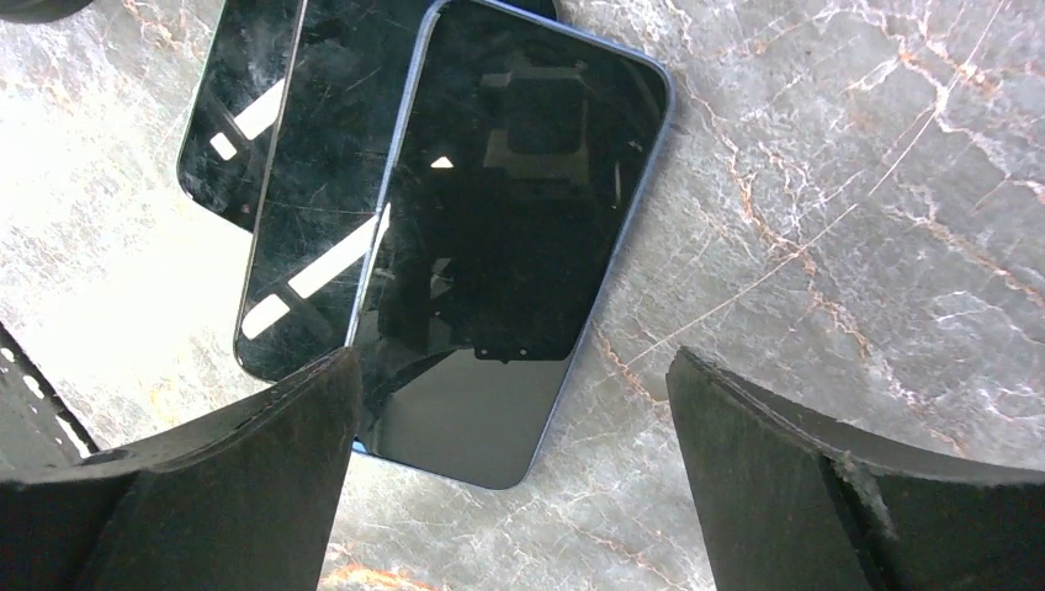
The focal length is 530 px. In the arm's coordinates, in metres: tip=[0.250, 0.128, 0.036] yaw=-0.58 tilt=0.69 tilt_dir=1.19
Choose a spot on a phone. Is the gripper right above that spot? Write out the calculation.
Phone: pixel (535, 110)
Where the gripper would land: (525, 335)
Gap right in the picture ≈ 0.003 m
Gap up in the picture ≈ 0.068 m
Picture right, in the arm's axes = (cos(yaw), sin(yaw)) = (cos(-0.58), sin(-0.58)) = (0.836, -0.548)
Picture up, in the arm's axes = (-sin(yaw), cos(yaw)) = (0.548, 0.836)
Move = gap right * picture right + gap up * picture up = 0.003 * (0.836, -0.548) + 0.068 * (0.548, 0.836) = (0.040, 0.055) m
New position = tip + move = (0.250, 0.128) + (0.040, 0.055) = (0.290, 0.183) m
Distance to move = sqrt(0.040^2 + 0.055^2) = 0.068 m
Lined up (within 0.02 m)? 0.068 >= 0.02, so no
